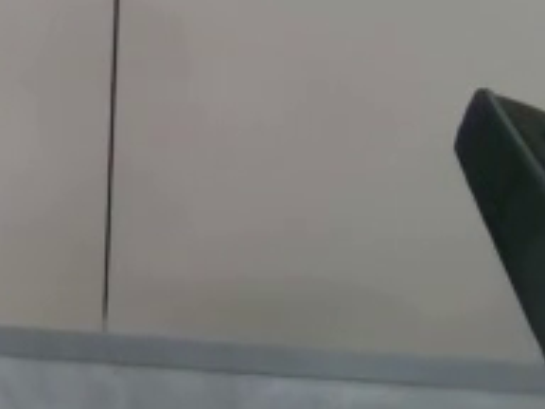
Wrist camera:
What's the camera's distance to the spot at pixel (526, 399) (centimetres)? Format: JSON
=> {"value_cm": 94.2}
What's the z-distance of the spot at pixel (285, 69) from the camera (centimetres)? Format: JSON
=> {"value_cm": 60.4}
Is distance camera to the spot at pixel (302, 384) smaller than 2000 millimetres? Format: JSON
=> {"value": true}
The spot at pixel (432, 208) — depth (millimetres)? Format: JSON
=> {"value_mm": 697}
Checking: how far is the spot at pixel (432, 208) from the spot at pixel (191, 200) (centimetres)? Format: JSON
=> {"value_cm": 17.1}
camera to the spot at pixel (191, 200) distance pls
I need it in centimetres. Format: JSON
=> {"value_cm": 67.7}
